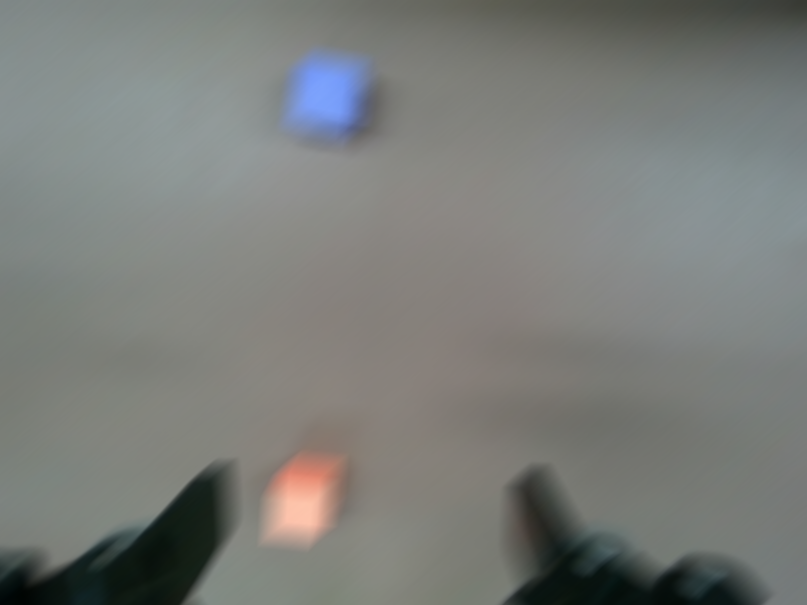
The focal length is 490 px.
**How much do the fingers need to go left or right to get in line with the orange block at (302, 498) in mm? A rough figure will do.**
104 mm left to line up with the orange block at (302, 498).

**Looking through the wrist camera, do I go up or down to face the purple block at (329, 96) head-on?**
Camera frame says up.

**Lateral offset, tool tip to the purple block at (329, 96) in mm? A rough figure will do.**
It comes to 61 mm left.

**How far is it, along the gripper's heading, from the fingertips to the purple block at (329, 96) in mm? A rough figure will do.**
About 336 mm, forward only.

